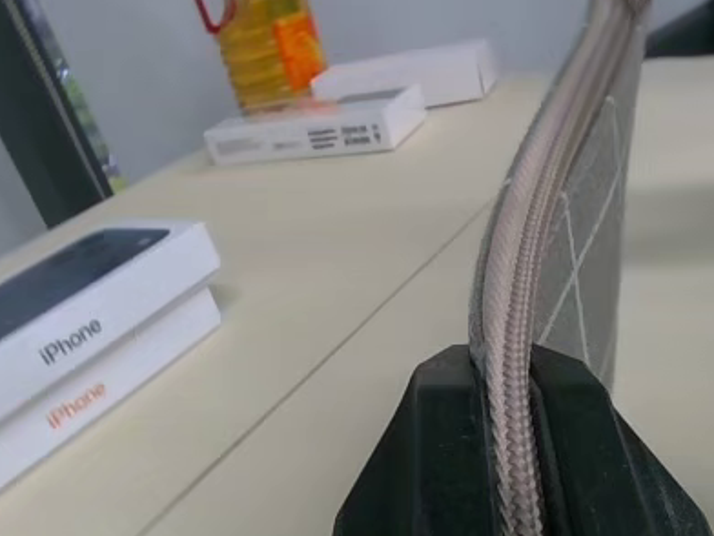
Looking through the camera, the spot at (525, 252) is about 8.5 cm away.
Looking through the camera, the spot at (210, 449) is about 29.3 cm away.
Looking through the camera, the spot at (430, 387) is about 7.4 cm away.
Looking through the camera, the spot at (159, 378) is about 35.7 cm away.
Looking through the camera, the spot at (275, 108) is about 66.4 cm away.
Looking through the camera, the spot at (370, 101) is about 59.2 cm away.
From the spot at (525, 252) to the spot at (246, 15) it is 65.0 cm.
